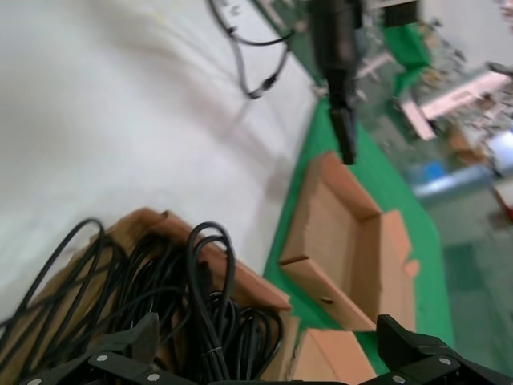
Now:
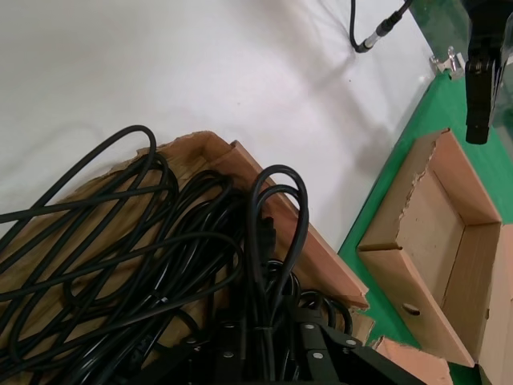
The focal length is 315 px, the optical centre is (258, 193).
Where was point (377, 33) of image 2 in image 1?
[262, 88]
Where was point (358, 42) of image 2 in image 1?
[250, 90]
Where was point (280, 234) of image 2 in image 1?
[215, 270]
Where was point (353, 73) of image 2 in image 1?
[250, 116]
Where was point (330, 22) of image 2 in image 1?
[224, 76]
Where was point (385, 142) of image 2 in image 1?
[286, 167]
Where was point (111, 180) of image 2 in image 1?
[72, 269]
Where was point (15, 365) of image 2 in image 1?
out of view
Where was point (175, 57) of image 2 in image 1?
[99, 143]
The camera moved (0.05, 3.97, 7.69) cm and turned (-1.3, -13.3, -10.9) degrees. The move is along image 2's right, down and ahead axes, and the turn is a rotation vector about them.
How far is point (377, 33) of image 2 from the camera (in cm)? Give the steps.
In image 1: (262, 88)
Lens distortion: small
Corrected for the turn = (262, 88) rotated by (1.3, 13.3, 10.9) degrees = (358, 86)
Shift in y = 86 - 33 = 53 px
Pixels from centre = 86 - 193 = -107 px
Depth = (focal length * move down - pixels from centre * move ahead) / shift = (315 * 3.97 - (-107) * 7.69) / 53 = (1250.55 - (-822.83)) / 53 = 2073.38 / 53 = 39.1 cm
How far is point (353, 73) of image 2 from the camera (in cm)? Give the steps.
In image 1: (250, 116)
Lens distortion: small
Corrected for the turn = (250, 116) rotated by (1.3, 13.3, 10.9) degrees = (340, 113)
Shift in y = 113 - 73 = 40 px
Pixels from centre = 113 - 193 = -80 px
Depth = (focal length * move down - pixels from centre * move ahead) / shift = (315 * 3.97 - (-80) * 7.69) / 40 = (1250.55 - (-615.2)) / 40 = 1865.75 / 40 = 46.6 cm
